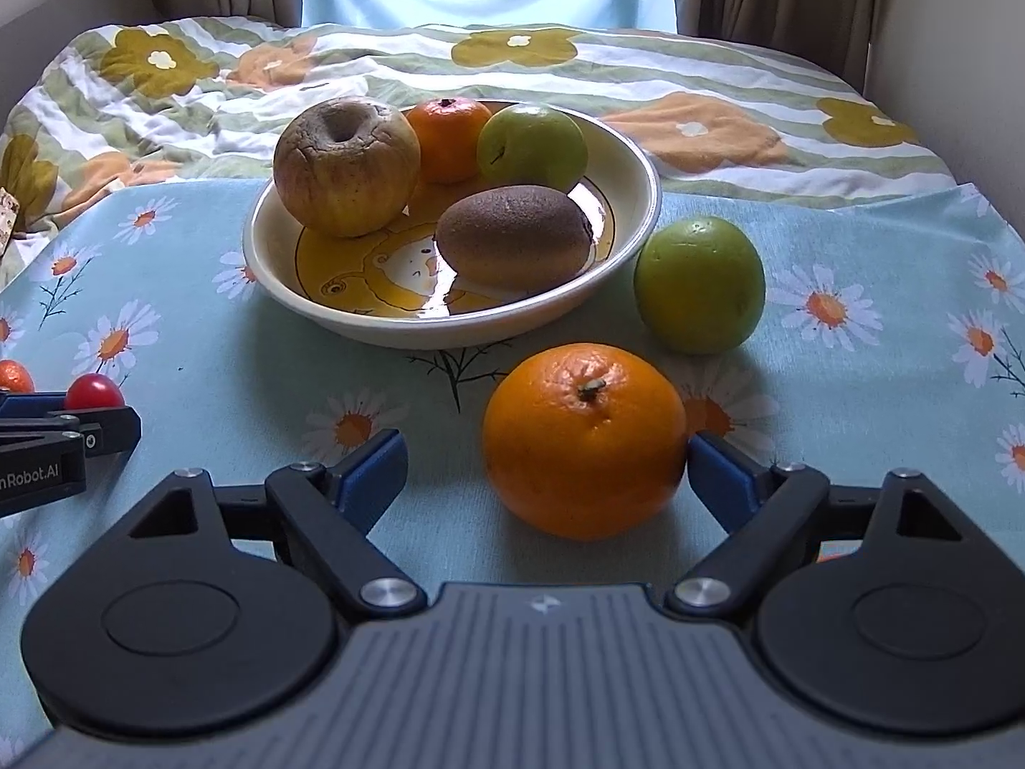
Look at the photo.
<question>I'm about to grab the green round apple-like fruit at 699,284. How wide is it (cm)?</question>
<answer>5.1 centimetres</answer>
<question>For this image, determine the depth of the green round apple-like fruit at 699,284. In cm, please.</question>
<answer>18.8 centimetres</answer>
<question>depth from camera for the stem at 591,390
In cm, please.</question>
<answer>14.1 centimetres</answer>
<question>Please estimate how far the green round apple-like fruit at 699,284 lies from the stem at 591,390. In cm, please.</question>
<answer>7.1 centimetres</answer>
